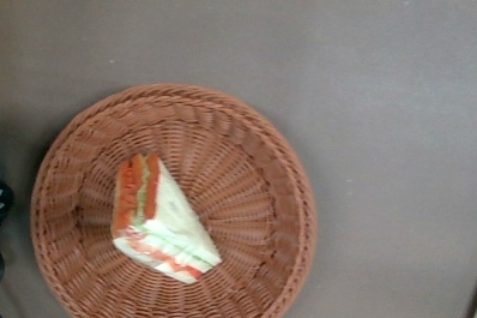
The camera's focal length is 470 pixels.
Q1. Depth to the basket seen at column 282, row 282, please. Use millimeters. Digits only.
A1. 490

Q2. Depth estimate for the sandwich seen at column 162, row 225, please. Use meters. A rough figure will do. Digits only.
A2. 0.40

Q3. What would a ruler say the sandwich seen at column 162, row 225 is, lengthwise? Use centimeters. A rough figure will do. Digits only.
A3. 14

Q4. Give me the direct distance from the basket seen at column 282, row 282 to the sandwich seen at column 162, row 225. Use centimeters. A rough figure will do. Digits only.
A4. 16

